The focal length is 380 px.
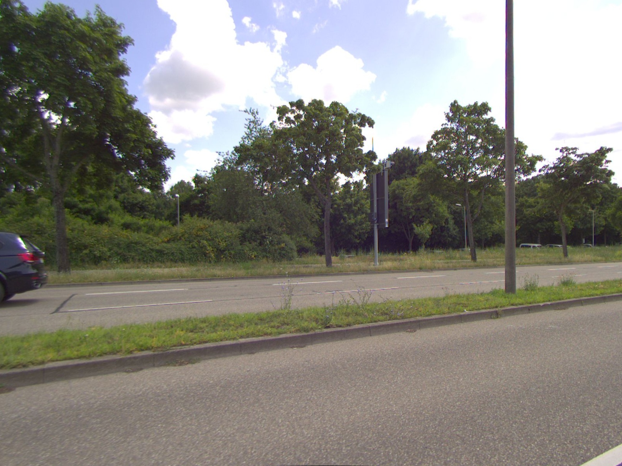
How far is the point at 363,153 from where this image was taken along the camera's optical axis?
1963 centimetres

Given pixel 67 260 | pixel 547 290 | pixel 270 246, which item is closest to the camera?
pixel 547 290

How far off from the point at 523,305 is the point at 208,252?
19.2 meters

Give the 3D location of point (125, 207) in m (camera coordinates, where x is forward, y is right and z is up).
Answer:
(39.28, -18.44, 2.44)

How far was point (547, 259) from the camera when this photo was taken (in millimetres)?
28780

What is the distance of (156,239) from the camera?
2337 cm

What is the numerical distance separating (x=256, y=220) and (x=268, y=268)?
9.17 m

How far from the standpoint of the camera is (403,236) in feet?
173

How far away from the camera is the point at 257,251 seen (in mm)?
25255

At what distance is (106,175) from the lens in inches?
738

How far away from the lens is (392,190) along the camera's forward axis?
48879mm

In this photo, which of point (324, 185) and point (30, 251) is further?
point (324, 185)

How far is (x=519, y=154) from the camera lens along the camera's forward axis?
2528 centimetres

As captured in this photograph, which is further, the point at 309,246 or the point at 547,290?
the point at 309,246

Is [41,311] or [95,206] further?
[95,206]

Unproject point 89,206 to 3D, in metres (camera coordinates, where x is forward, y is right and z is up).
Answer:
(32.24, -18.05, 2.08)

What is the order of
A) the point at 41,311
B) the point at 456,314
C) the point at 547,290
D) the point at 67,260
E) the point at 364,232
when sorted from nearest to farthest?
1. the point at 456,314
2. the point at 41,311
3. the point at 547,290
4. the point at 67,260
5. the point at 364,232

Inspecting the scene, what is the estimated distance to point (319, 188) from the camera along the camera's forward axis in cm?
2244

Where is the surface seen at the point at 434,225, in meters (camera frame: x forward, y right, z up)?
(52.23, 17.09, 0.96)

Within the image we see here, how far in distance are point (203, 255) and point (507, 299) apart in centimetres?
1922

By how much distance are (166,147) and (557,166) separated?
29.9 meters

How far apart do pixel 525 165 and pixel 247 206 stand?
19.7m

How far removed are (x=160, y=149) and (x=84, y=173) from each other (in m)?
4.73
